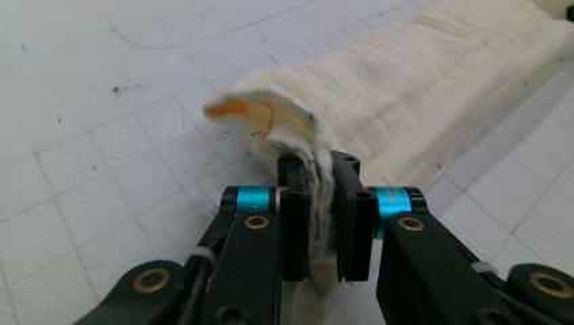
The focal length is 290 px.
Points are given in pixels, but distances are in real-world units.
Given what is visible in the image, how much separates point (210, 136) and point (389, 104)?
76 mm

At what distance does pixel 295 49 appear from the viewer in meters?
0.174

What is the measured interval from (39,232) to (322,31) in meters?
0.176

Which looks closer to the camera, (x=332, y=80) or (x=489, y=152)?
(x=332, y=80)

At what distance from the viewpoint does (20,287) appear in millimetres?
90

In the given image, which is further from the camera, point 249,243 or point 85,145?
point 85,145

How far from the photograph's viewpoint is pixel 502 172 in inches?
5.54

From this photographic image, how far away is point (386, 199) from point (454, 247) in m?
0.021

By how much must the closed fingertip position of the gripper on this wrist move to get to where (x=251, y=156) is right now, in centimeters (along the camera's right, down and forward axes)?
(-2.5, -0.9, 0.9)

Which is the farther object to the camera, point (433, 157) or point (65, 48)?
point (65, 48)

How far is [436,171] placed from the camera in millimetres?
135

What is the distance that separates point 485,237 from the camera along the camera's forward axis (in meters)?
0.120

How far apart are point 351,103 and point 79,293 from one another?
0.363 ft

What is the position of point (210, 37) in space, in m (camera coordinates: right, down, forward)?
(-0.044, -0.072, 0.170)

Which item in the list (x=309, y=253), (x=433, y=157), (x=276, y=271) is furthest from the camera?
(x=433, y=157)

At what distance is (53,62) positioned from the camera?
0.472 feet

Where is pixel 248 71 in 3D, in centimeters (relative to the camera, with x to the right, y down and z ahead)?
(-2.0, -4.9, 15.8)

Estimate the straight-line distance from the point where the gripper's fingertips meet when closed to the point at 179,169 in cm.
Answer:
5.5

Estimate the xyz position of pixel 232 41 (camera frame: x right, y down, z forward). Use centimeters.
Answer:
(-3.1, -7.0, 17.0)

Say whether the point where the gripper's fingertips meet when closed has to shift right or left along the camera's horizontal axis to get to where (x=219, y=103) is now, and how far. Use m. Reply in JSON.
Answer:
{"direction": "left", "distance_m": 0.033}

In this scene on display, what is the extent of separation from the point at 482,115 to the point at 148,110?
0.528 ft

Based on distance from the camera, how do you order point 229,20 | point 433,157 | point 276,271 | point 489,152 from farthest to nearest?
point 229,20 > point 489,152 > point 433,157 > point 276,271

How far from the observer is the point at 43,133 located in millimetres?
121

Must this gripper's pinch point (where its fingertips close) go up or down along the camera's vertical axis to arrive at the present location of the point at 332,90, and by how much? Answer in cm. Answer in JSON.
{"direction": "up", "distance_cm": 3.4}

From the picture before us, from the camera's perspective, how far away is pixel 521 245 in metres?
0.120

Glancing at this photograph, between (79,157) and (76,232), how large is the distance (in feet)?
0.106

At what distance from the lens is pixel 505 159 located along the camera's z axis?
0.146 m
